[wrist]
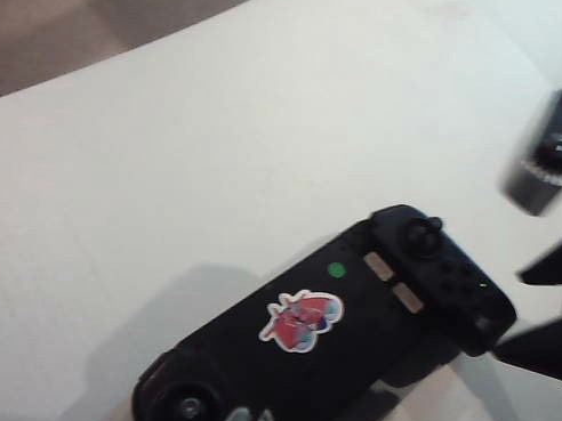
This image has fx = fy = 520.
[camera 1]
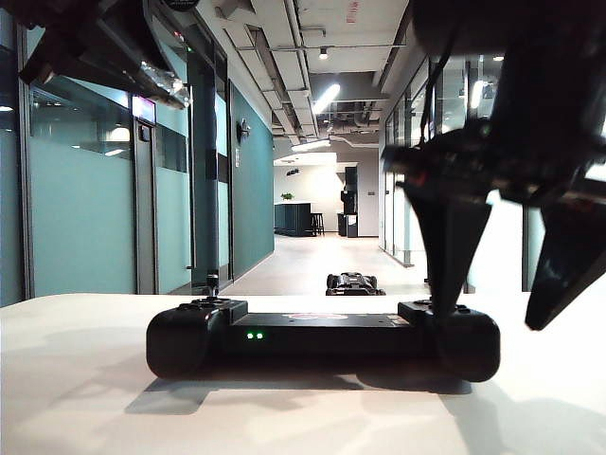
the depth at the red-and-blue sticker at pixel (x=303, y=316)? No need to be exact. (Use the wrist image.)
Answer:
Depth: 11 inches.
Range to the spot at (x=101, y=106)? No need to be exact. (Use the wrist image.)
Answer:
Looks like 14 inches.
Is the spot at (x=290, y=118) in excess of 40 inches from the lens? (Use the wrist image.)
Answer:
no
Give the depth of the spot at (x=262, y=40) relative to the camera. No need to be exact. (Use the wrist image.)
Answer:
Close to 16 inches.
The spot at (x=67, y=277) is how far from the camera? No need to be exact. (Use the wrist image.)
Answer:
Roughly 11 inches.
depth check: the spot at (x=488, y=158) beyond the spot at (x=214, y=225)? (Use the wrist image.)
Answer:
yes
